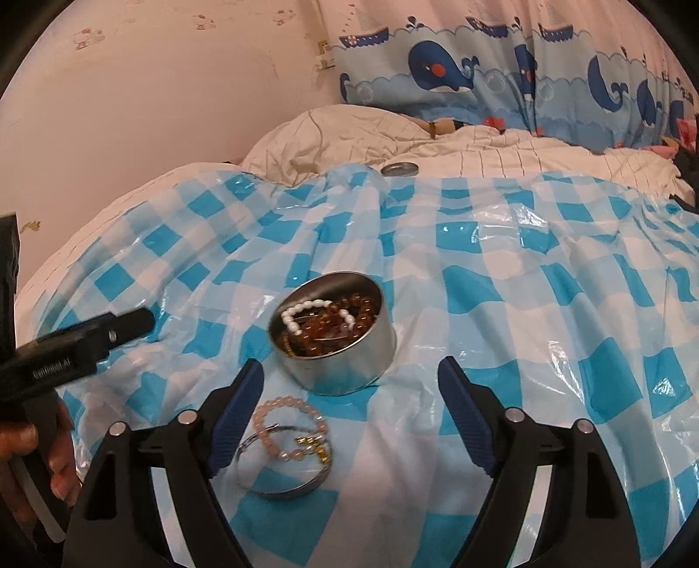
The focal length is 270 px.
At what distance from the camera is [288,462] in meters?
0.151

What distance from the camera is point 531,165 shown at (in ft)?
1.689

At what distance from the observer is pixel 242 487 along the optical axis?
5.22 inches

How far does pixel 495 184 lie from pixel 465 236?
0.259m

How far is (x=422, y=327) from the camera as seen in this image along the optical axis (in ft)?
0.705

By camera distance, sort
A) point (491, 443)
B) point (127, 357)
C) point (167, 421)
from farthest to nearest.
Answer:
point (127, 357) > point (167, 421) > point (491, 443)

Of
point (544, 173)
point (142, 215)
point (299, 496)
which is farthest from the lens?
point (544, 173)

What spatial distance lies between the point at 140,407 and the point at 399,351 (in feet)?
0.880

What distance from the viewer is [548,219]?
30.8cm

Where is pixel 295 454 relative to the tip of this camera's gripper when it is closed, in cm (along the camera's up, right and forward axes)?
(-7.1, -3.8, 2.4)

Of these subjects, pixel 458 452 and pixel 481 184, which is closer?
pixel 458 452

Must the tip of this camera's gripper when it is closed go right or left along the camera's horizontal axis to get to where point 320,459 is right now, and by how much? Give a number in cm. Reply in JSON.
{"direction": "left", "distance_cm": 2.1}

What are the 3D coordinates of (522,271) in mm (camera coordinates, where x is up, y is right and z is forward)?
(23, 179, 239)

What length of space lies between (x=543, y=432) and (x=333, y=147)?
926 mm

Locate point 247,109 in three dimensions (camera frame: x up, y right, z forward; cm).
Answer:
(77.1, -43.3, 87.1)

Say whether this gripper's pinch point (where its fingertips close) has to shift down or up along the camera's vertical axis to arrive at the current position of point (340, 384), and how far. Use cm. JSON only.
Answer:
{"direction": "down", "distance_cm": 3.2}

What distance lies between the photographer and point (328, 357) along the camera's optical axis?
0.174 meters

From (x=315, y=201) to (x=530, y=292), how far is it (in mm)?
420

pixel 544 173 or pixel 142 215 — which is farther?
pixel 544 173

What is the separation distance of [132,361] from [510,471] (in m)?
0.361

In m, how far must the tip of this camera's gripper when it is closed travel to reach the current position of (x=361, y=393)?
0.078

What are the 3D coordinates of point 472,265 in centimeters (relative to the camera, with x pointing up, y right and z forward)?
(2.9, 13.1, 26.7)

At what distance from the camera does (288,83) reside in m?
0.978

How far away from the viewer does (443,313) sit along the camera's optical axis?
22.2 centimetres

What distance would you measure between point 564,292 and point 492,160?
0.562 metres

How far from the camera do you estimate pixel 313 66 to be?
880mm

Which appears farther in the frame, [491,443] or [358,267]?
[358,267]
